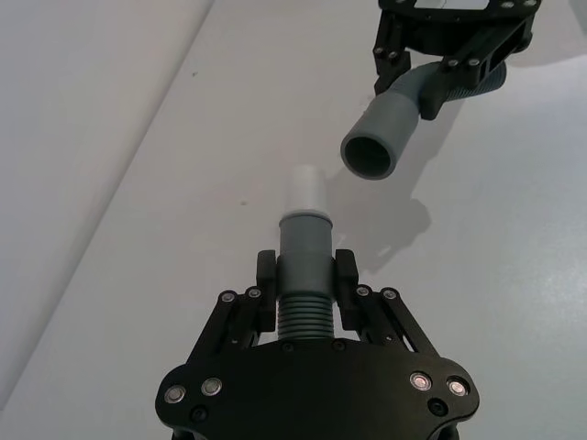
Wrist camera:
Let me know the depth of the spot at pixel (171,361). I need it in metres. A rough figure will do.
Around 0.25 metres.
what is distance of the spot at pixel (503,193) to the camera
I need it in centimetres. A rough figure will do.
Around 31 centimetres.
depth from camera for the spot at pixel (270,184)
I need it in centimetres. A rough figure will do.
Around 35 centimetres.
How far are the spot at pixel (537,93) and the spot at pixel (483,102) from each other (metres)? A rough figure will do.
Around 0.06 metres.
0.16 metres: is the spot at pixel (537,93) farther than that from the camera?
Yes.
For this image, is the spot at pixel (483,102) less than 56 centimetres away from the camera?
Yes.
